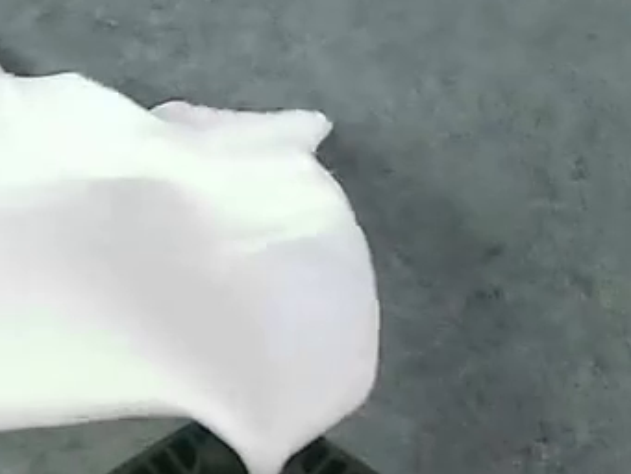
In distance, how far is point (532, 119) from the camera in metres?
0.380

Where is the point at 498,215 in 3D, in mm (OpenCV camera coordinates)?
(80, -9, 366)

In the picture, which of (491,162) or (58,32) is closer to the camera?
(58,32)

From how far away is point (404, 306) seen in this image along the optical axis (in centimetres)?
34.4

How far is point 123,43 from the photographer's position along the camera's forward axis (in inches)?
12.88

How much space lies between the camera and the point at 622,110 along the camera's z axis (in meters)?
0.397

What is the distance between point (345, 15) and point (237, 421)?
25.7cm

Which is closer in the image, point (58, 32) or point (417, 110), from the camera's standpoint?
point (58, 32)

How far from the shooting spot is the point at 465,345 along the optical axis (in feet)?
1.146

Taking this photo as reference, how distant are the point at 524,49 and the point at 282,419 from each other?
291 mm

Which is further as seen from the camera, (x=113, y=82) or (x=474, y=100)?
(x=474, y=100)

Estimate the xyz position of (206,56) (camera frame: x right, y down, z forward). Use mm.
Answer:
(-43, -71, 337)

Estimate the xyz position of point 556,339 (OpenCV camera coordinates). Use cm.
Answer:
(10.6, 4.5, 36.4)

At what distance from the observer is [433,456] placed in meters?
0.336

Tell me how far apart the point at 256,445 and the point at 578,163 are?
292mm

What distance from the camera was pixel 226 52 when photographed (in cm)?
34.0

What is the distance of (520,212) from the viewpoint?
0.370 meters

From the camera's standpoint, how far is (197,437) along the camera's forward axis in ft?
0.415

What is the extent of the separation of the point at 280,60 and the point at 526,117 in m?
0.115

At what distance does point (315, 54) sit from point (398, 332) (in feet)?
0.393

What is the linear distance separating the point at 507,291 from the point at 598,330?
0.158ft
